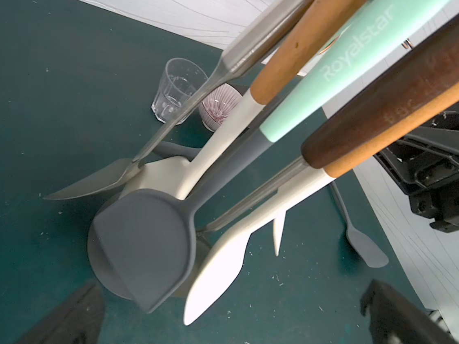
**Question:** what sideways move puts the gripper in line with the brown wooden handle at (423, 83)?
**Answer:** right 7.2 cm

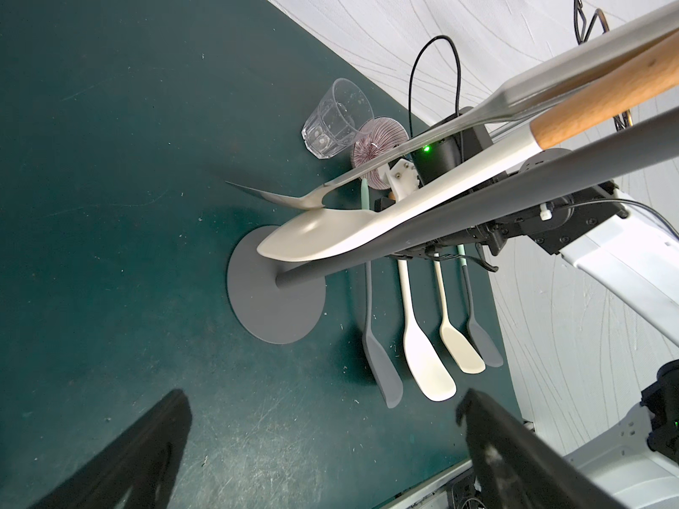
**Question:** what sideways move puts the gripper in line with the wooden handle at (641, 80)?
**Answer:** right 12.1 cm

